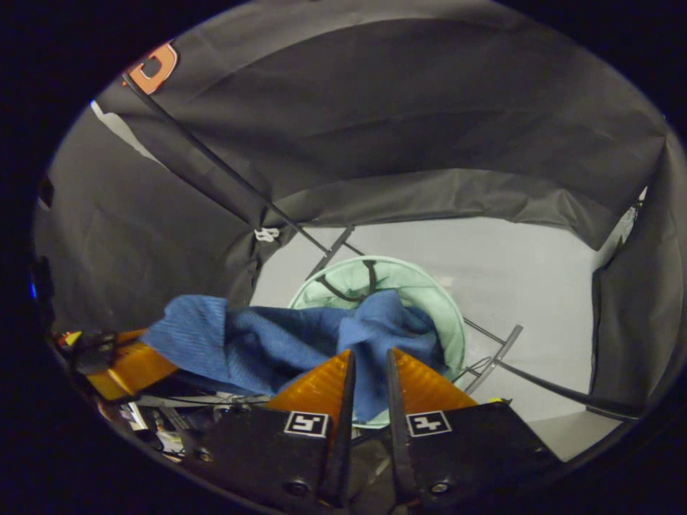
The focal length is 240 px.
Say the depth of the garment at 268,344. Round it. around 0.15 m
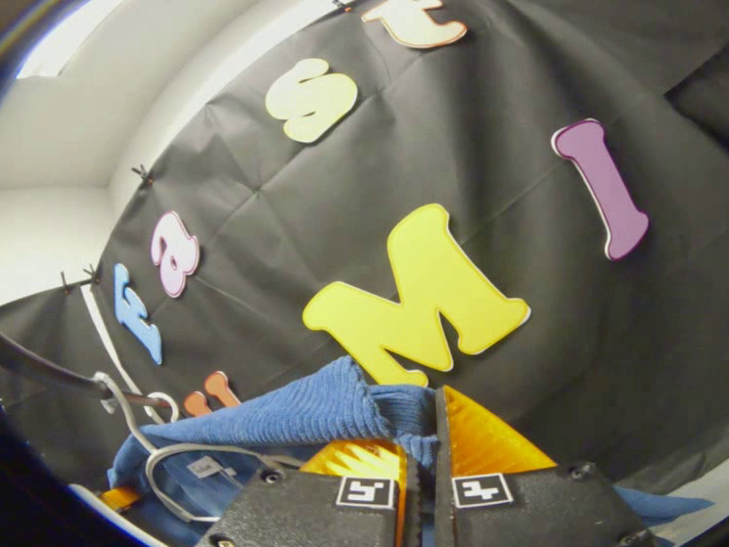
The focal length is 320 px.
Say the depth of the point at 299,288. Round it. around 0.61 m
